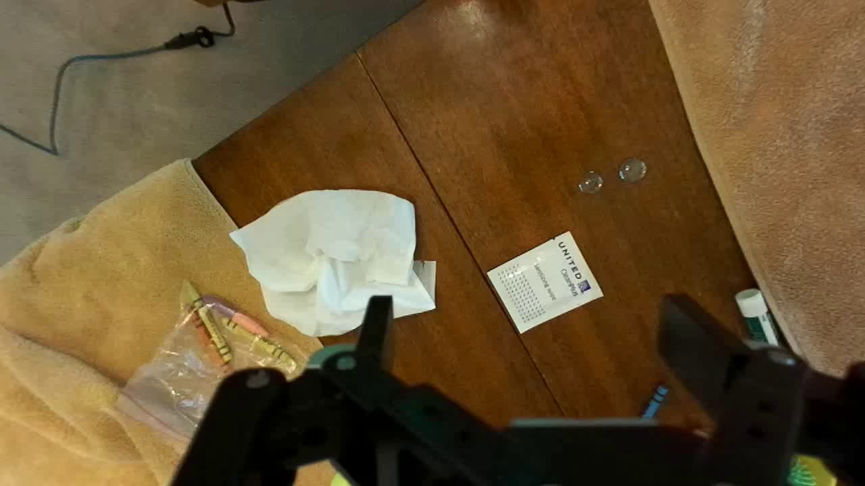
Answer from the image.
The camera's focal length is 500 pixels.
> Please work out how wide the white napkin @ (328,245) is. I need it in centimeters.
About 14.8 cm.
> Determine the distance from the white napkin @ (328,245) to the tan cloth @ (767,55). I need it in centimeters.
That's roughly 36.5 cm.
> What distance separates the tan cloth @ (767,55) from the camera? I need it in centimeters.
36.1 cm from the camera.
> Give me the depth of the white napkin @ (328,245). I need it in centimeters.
About 42.1 cm.
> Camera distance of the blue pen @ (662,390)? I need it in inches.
About 16.7 in from the camera.
